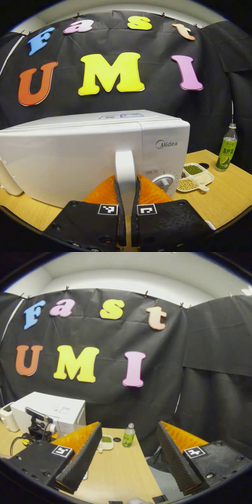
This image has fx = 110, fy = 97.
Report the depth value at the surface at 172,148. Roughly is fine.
about 0.14 m
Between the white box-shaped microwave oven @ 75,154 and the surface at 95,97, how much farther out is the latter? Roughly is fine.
about 0.39 m
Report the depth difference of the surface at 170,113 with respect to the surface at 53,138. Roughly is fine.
about 0.43 m
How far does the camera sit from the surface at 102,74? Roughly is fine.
about 0.50 m
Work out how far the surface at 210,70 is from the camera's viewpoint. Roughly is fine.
about 0.50 m
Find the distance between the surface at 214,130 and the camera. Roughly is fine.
about 0.54 m
